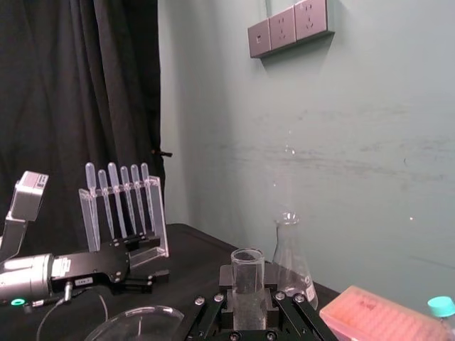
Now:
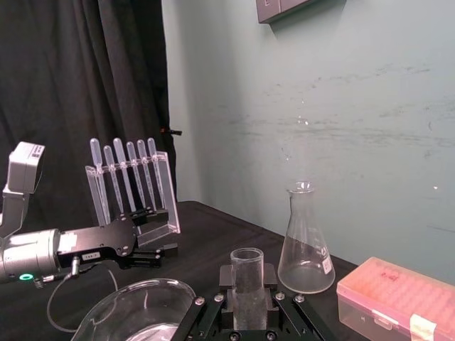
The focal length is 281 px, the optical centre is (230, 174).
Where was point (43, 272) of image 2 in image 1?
[34, 297]
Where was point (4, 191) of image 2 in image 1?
[7, 218]
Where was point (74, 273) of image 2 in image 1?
[67, 298]
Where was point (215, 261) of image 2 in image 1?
[205, 286]
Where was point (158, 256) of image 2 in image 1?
[150, 283]
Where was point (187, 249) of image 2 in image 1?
[175, 274]
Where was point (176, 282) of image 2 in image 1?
[171, 310]
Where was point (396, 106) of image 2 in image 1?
[375, 142]
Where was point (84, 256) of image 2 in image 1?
[77, 282]
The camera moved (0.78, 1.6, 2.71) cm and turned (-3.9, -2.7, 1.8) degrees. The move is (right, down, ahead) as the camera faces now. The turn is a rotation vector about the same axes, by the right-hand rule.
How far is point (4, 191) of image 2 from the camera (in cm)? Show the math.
In image 1: (7, 218)
Lens distortion: small
Corrected for the turn = (7, 218) rotated by (3.9, 2.7, -1.8) degrees = (31, 204)
Disparity in x = 31 - 4 = 27 px
Pixels from centre = 31 - 230 = -199 px
Depth = (focal length * move right - pixels from centre * move ahead) / disparity = (281 * 0.78 - (-199) * 2.71) / 27 = (219.18 - (-539.29)) / 27 = 758.47 / 27 = 28.1 cm
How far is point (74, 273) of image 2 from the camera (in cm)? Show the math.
In image 1: (67, 298)
Lens distortion: small
Corrected for the turn = (67, 298) rotated by (3.9, 2.7, -1.8) degrees = (92, 278)
Disparity in x = 92 - 74 = 18 px
Pixels from centre = 92 - 230 = -138 px
Depth = (focal length * move right - pixels from centre * move ahead) / disparity = (281 * 0.78 - (-138) * 2.71) / 18 = (219.18 - (-373.98)) / 18 = 593.16 / 18 = 33.0 cm
